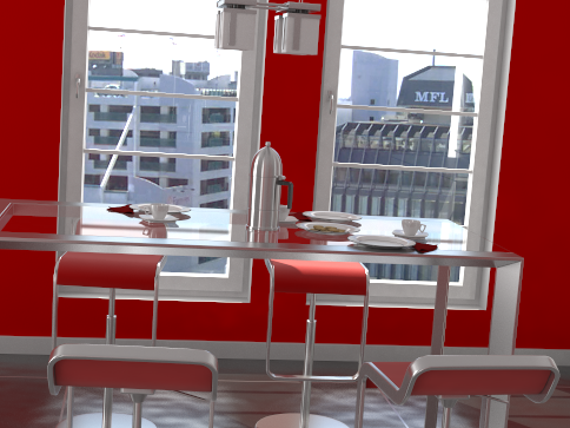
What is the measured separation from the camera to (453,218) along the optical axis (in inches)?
225

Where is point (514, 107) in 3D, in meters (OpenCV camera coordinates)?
(1.22, -0.56, 5.54)

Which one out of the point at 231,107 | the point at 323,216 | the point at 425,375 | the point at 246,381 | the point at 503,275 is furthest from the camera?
the point at 231,107

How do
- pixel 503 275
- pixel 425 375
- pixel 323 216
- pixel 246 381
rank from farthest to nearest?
pixel 246 381 → pixel 323 216 → pixel 503 275 → pixel 425 375

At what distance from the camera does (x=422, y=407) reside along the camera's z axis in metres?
4.89

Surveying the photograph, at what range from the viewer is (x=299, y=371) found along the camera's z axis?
5.34m

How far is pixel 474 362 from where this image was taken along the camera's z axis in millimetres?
2557

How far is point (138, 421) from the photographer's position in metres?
2.70

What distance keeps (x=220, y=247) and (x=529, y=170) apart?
117 inches

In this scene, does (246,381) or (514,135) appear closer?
(246,381)

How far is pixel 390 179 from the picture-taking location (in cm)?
563

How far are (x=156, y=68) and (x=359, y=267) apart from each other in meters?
1.74

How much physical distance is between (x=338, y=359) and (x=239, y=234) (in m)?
2.43

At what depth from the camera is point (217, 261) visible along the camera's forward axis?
5.56 metres

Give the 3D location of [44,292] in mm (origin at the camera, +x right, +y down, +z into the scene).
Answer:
(-1222, 401, 5327)

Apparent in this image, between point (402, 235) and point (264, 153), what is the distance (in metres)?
0.52

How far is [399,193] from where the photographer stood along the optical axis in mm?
5649

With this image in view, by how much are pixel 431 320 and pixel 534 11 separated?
1727 mm

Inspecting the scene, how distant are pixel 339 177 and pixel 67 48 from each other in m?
1.55

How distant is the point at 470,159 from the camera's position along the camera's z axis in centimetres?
568

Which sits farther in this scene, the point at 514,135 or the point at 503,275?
the point at 514,135

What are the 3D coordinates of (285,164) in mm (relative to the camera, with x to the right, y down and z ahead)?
(4, -256, 5408)

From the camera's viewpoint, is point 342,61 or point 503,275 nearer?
point 503,275
